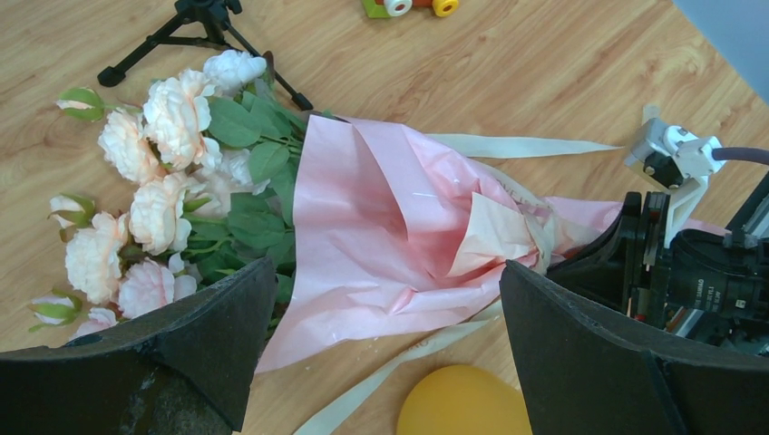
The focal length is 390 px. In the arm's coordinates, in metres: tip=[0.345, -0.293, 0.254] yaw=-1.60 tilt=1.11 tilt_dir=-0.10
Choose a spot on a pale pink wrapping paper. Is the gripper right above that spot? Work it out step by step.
Pale pink wrapping paper: at (364, 285)
Spot straight below the gripper: (357, 285)
Error right in the picture ≈ 0.005 m
Error up in the picture ≈ 0.000 m
Picture right, in the arm's axes = (cos(yaw), sin(yaw)) = (cos(-1.60), sin(-1.60)) = (-0.029, -1.000)
Picture up, in the arm's axes = (-sin(yaw), cos(yaw)) = (1.000, -0.029)
Move = error right · picture right + error up · picture up = 0.005 · (-0.029, -1.000) + 0.000 · (1.000, -0.029) = (0.000, -0.005) m
Goal = tip + move = (0.345, -0.293) + (0.000, -0.005) = (0.345, -0.298) m
Length of the move = √(0.000² + (-0.005)²) = 0.005 m
Lined up (within 0.02 m)? 0.005 < 0.02, so yes
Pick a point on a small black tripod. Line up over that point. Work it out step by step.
Small black tripod: at (161, 38)
Spot straight below the gripper: (357, 285)
Error right in the picture ≈ -0.179 m
Error up in the picture ≈ 0.215 m
Picture right, in the arm's axes = (cos(yaw), sin(yaw)) = (cos(-1.60), sin(-1.60)) = (-0.029, -1.000)
Picture up, in the arm's axes = (-sin(yaw), cos(yaw)) = (1.000, -0.029)
Move = error right · picture right + error up · picture up = -0.179 · (-0.029, -1.000) + 0.215 · (1.000, -0.029) = (0.220, 0.173) m
Goal = tip + move = (0.345, -0.293) + (0.220, 0.173) = (0.565, -0.120) m
Length of the move = √(0.220² + 0.173²) = 0.280 m
Lined up before the move (within 0.02 m)? 0.280 ≥ 0.02, so no
